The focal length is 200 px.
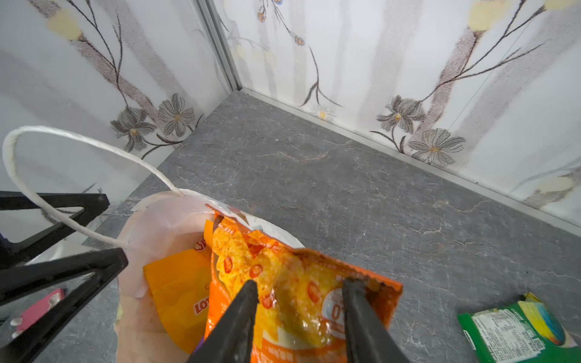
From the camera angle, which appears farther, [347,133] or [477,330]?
[347,133]

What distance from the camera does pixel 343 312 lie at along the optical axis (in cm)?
8.1

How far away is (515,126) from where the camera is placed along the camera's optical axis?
0.357 metres

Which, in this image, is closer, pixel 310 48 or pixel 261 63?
pixel 310 48

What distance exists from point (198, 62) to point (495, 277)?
0.792m

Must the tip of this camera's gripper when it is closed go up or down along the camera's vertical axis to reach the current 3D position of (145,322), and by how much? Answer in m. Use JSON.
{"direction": "down", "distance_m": 0.071}

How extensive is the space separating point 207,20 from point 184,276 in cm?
56.0

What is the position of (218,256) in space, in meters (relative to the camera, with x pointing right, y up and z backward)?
(-0.058, -0.056, -0.150)

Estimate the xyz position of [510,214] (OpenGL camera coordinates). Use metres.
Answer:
(0.428, -0.077, -0.413)

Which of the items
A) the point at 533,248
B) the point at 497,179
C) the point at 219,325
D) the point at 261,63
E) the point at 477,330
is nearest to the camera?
the point at 219,325

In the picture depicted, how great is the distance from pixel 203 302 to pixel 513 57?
506 mm

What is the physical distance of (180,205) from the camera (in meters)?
0.223

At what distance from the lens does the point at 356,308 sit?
7.0cm

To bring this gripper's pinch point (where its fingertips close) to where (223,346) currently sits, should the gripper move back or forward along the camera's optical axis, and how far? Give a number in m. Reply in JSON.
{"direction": "back", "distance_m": 0.035}

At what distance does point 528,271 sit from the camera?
0.366m

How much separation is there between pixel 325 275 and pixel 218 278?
88 millimetres

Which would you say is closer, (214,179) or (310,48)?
(310,48)

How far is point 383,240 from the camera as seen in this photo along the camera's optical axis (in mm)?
407

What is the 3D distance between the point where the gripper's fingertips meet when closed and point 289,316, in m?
0.013

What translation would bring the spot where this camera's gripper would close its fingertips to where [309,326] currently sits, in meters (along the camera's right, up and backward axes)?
(0.006, -0.013, 0.003)

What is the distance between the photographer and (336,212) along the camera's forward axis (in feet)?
1.446

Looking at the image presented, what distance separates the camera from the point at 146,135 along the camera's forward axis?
0.518 meters

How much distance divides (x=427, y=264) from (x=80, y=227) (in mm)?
484

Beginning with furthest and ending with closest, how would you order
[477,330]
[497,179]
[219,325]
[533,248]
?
[497,179] > [533,248] > [477,330] > [219,325]

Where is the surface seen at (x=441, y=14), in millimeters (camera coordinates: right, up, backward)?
(213, 224, -306)

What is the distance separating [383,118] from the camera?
1.594ft

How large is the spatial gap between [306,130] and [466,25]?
0.350 meters
